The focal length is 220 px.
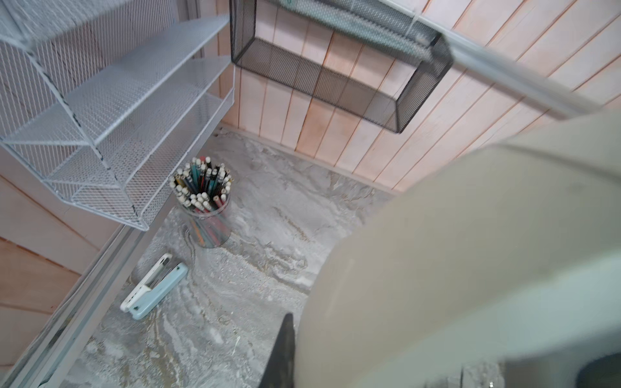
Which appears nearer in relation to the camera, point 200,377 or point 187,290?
point 200,377

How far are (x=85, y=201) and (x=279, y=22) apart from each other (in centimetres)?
45.7

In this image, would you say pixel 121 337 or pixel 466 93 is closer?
pixel 121 337

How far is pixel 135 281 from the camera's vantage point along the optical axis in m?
0.404

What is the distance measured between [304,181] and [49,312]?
0.559 meters

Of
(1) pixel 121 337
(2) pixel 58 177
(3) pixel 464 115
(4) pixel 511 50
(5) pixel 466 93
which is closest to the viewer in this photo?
(2) pixel 58 177

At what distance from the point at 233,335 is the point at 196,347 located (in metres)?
0.063

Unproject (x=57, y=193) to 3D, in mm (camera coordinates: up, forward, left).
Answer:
(9, 294, 333)

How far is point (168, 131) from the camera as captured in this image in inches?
11.34

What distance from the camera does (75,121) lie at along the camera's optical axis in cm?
16.3

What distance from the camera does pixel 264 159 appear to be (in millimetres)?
622

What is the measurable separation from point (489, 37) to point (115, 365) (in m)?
0.832

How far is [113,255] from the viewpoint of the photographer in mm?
440

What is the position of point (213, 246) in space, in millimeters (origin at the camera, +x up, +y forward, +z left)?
(-93, 465, 193)

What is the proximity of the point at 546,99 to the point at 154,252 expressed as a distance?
81.2cm

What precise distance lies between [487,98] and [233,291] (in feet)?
2.191

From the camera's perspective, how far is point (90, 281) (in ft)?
1.364

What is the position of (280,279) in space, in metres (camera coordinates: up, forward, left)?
(-0.162, 0.478, 0.052)

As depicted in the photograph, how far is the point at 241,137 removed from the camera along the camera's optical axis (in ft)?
2.102

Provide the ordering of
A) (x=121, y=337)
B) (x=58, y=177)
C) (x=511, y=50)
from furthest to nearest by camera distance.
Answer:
(x=511, y=50) > (x=121, y=337) > (x=58, y=177)

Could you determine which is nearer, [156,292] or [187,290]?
[156,292]

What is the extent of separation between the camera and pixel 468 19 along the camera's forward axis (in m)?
0.390

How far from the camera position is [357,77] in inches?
19.71
